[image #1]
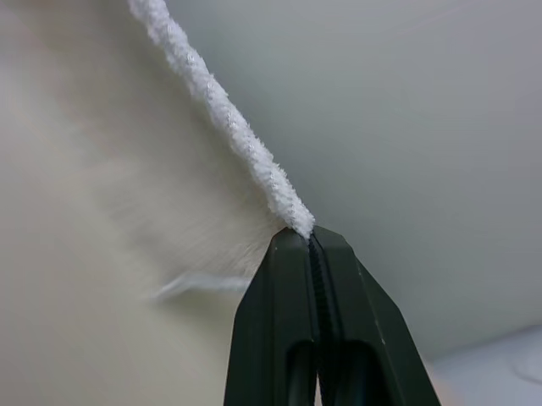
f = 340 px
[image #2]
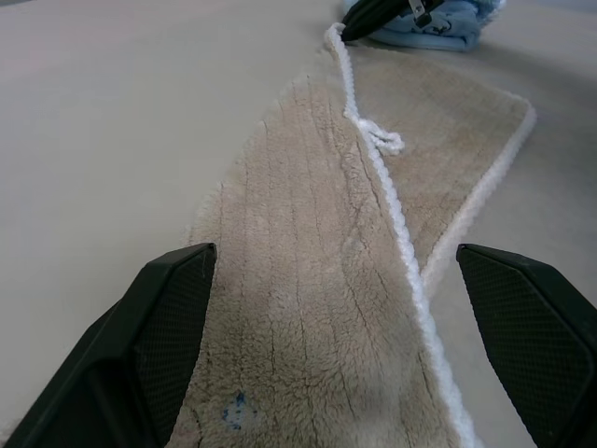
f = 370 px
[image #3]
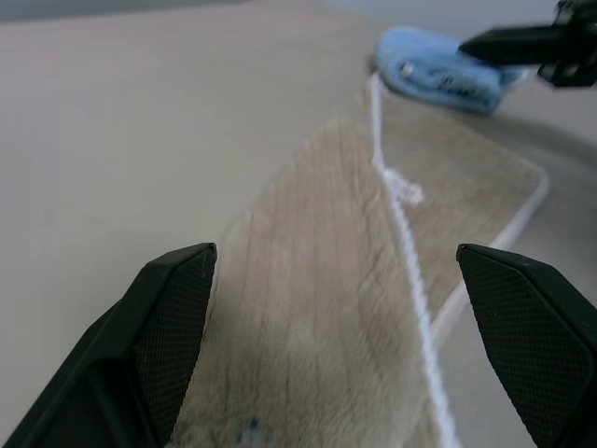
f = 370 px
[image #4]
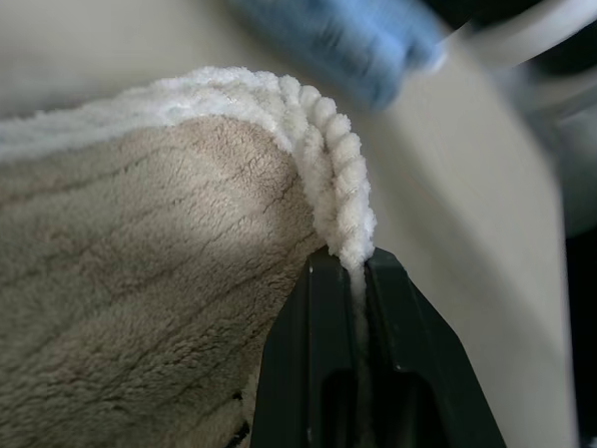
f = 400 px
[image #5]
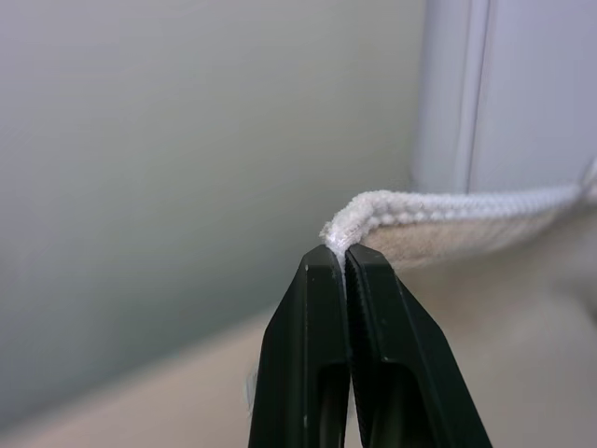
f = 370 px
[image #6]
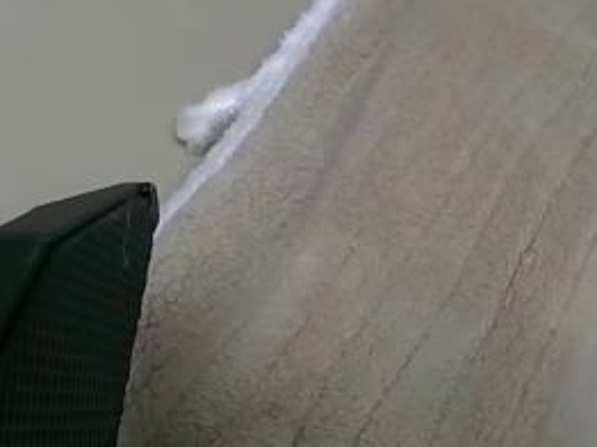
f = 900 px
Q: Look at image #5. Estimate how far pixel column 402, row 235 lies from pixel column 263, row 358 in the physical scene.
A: 62mm.
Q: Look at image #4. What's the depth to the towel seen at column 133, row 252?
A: 85mm.
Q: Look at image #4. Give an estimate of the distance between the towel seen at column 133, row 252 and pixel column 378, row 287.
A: 52mm.
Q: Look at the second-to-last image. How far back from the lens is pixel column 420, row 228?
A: 112mm.
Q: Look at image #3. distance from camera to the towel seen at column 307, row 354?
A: 156mm.
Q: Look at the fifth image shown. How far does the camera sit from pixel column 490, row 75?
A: 760mm.
